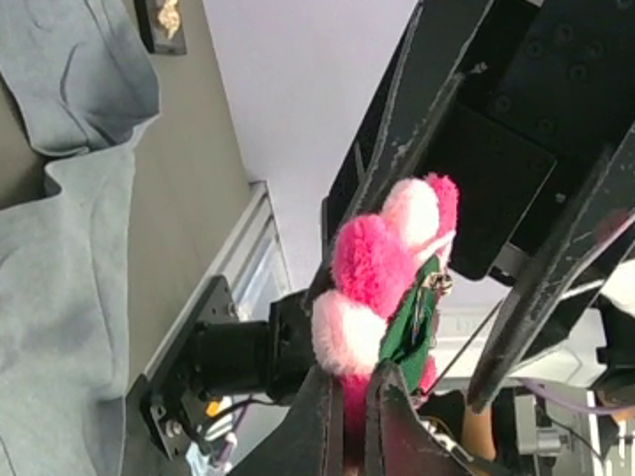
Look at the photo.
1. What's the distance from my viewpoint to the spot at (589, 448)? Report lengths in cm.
102 cm
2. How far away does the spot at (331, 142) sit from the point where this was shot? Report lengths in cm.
81 cm
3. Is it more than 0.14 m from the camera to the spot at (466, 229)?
yep
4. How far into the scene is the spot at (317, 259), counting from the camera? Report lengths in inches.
35 in
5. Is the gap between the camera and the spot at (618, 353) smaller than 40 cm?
nope
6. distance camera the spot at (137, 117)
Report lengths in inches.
19 in
